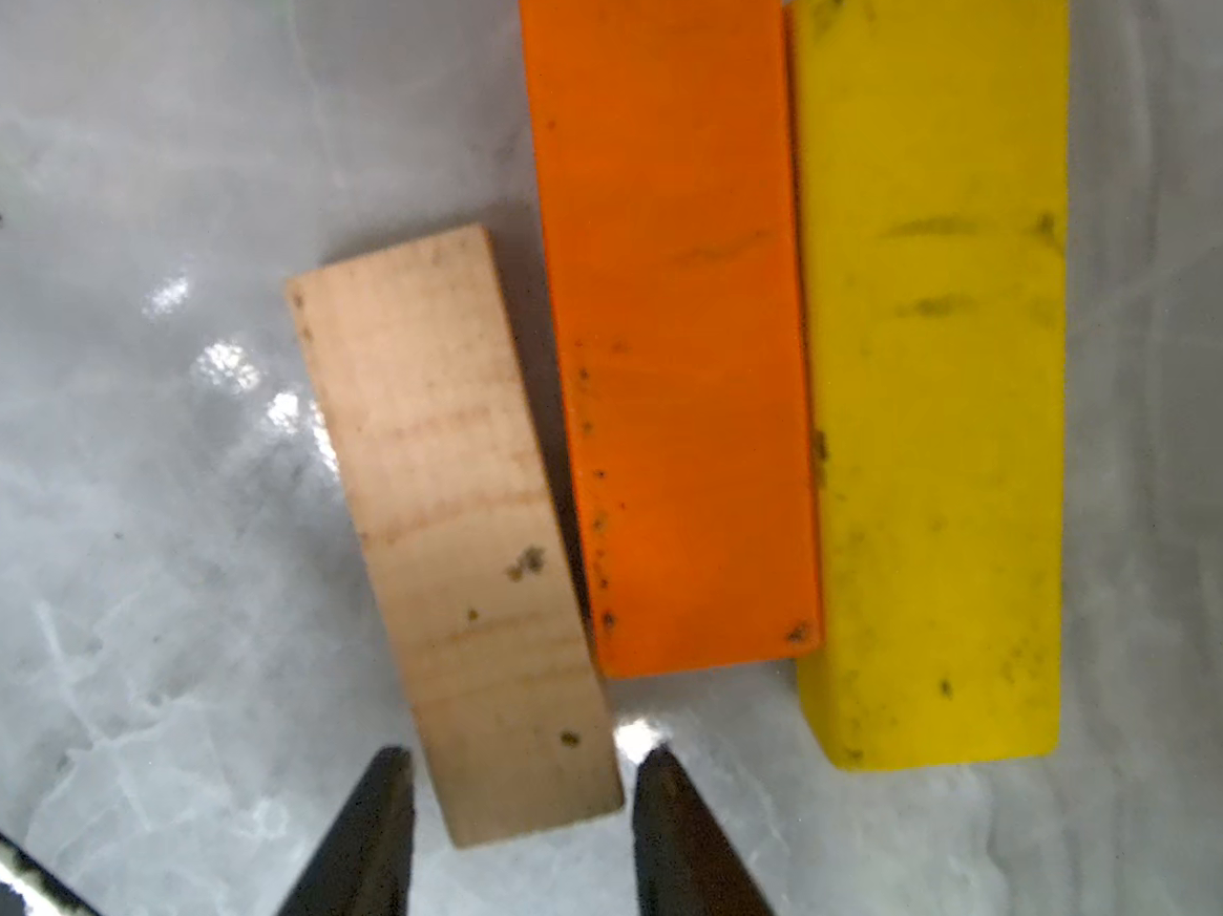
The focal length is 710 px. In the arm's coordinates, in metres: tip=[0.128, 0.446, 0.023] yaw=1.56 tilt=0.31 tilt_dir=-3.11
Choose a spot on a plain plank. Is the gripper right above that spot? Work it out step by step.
Plain plank: at (454, 524)
Going straight down, the gripper lands at: (523, 789)
Offset right in the picture ≈ -0.008 m
Offset up in the picture ≈ 0.035 m
Picture right, in the arm's axes = (cos(yaw), sin(yaw)) = (cos(1.56), sin(1.56)) = (0.011, 1.000)
Picture up, in the arm's axes = (-sin(yaw), cos(yaw)) = (-1.000, 0.011)
Move = offset right · picture right + offset up · picture up = -0.008 · (0.011, 1.000) + 0.035 · (-1.000, 0.011) = (-0.035, -0.008) m
Goal = tip + move = (0.128, 0.446) + (-0.035, -0.008) = (0.093, 0.438) m
Distance to move = √((-0.035)² + (-0.008)²) = 0.036 m
Lined up (within 0.02 m)? 0.036 ≥ 0.02, so no
